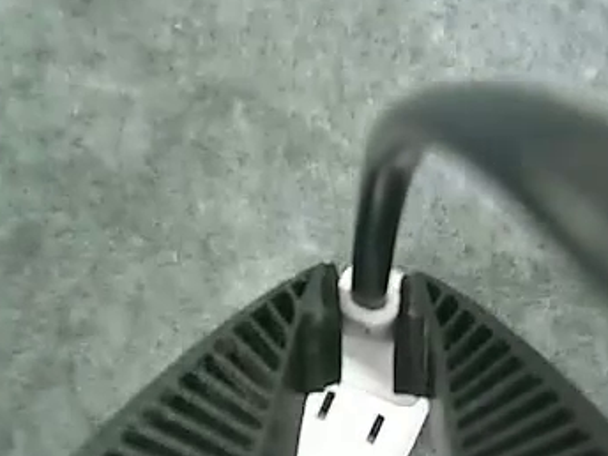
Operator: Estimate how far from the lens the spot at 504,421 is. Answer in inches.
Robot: Its depth is about 3.8 in.
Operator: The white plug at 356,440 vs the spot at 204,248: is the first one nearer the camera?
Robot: yes
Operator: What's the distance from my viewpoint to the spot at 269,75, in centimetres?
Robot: The camera is 21.9 cm from the spot at 269,75.
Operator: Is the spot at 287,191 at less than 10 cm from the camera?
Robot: no
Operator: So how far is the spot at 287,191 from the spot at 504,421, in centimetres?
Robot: approx 12.3 cm
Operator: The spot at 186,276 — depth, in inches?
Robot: 8.4 in from the camera.
